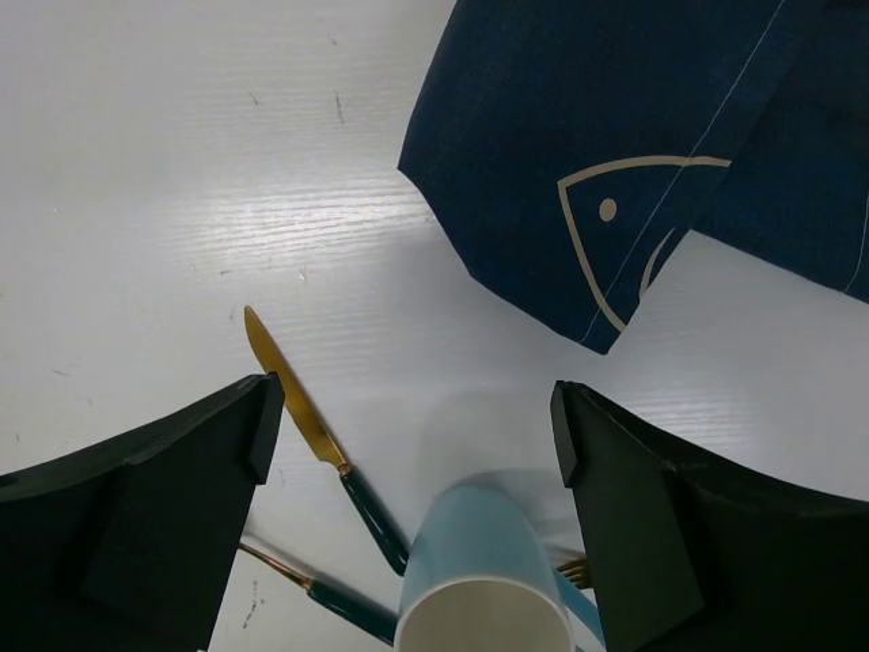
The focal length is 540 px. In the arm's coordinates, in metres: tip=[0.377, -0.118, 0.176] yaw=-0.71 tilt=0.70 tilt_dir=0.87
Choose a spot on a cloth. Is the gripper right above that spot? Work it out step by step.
Cloth: at (584, 132)
Going straight down, the gripper lands at: (428, 307)
Offset right in the picture ≈ 0.075 m
Offset up in the picture ≈ 0.091 m
Picture right, in the arm's axes = (cos(yaw), sin(yaw)) = (cos(-0.71), sin(-0.71)) = (0.758, -0.652)
Picture up, in the arm's axes = (-sin(yaw), cos(yaw)) = (0.652, 0.758)
Move = offset right * picture right + offset up * picture up = 0.075 * (0.758, -0.652) + 0.091 * (0.652, 0.758) = (0.116, 0.020) m
New position = tip + move = (0.377, -0.118) + (0.116, 0.020) = (0.493, -0.098) m
Distance to move = sqrt(0.116^2 + 0.020^2) = 0.118 m
Lined up (within 0.02 m)? 0.118 >= 0.02, so no
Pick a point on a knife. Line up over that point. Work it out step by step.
Knife: at (312, 427)
Going straight down, the gripper lands at: (428, 307)
Offset right in the picture ≈ -0.071 m
Offset up in the picture ≈ -0.075 m
Picture right, in the arm's axes = (cos(yaw), sin(yaw)) = (cos(-0.71), sin(-0.71)) = (0.758, -0.652)
Picture up, in the arm's axes = (-sin(yaw), cos(yaw)) = (0.652, 0.758)
Move = offset right * picture right + offset up * picture up = -0.071 * (0.758, -0.652) + (-0.075) * (0.652, 0.758) = (-0.103, -0.011) m
New position = tip + move = (0.377, -0.118) + (-0.103, -0.011) = (0.274, -0.129) m
Distance to move = sqrt((-0.103)^2 + (-0.011)^2) = 0.104 m
Lined up already (within 0.02 m)? 0.104 >= 0.02, so no
